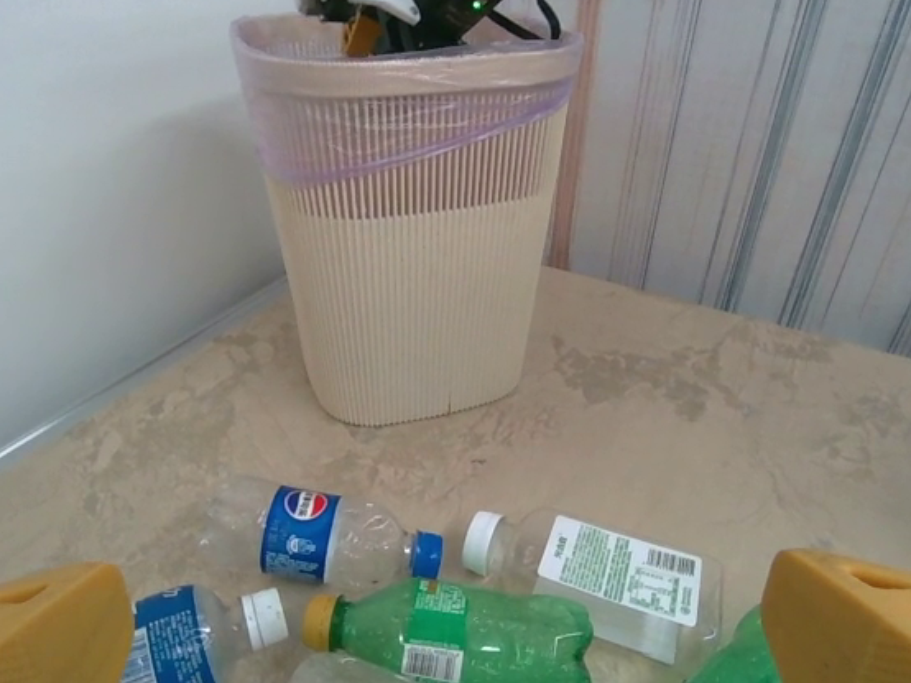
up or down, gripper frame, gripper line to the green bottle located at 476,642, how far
From the hand camera's perspective, the green bottle located at 476,642 is offset from the gripper centerline by 8.4 inches down.
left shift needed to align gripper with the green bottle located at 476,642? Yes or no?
No.
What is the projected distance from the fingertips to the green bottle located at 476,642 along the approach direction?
Projected onto the approach axis, the distance from the fingertips to the green bottle located at 476,642 comes to 6.5 inches.
